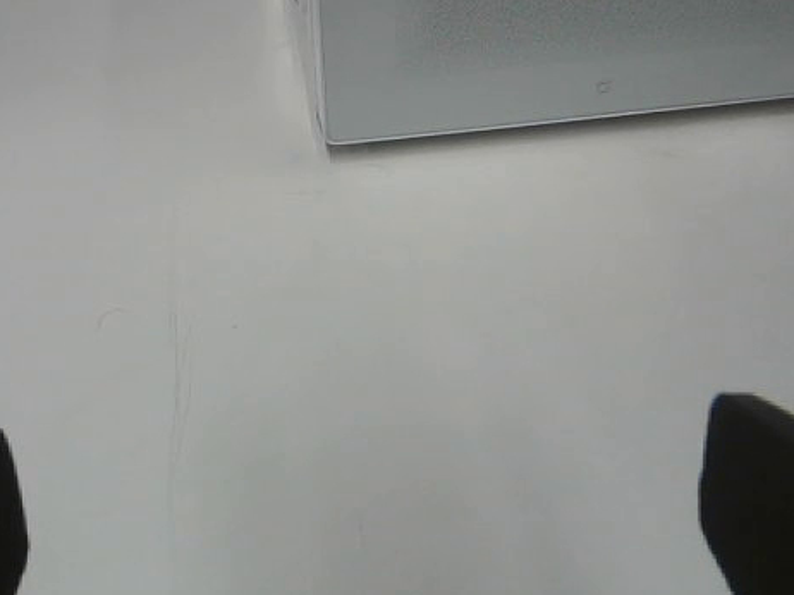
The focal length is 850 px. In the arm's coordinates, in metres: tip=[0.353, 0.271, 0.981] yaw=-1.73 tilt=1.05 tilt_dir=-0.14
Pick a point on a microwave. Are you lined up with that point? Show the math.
Microwave: at (458, 9)
Spot straight below the gripper: below the picture
Error right in the picture ≈ 0.050 m
Error up in the picture ≈ 0.343 m
Picture right, in the arm's axes = (cos(yaw), sin(yaw)) = (cos(-1.73), sin(-1.73)) = (-0.159, -0.987)
Picture up, in the arm's axes = (-sin(yaw), cos(yaw)) = (0.987, -0.159)
Move = error right × picture right + error up × picture up = 0.050 × (-0.159, -0.987) + 0.343 × (0.987, -0.159) = (0.331, -0.104) m
Target = tip + move = (0.353, 0.271) + (0.331, -0.104) = (0.684, 0.167) m
Length of the move = √(0.331² + (-0.104)²) = 0.347 m
Lined up (within 0.02 m)? 0.347 ≥ 0.02, so no
